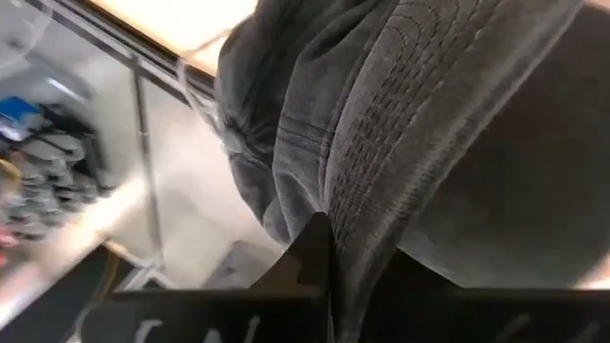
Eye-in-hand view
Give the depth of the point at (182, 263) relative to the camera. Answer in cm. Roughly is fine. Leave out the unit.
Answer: 368
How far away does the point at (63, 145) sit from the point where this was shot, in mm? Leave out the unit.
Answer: 2470
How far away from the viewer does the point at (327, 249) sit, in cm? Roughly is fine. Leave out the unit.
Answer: 8
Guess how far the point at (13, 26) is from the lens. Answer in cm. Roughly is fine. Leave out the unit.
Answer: 218
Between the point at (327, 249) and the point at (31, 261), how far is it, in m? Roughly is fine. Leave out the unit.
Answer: 5.24
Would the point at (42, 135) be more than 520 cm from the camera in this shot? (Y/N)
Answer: N
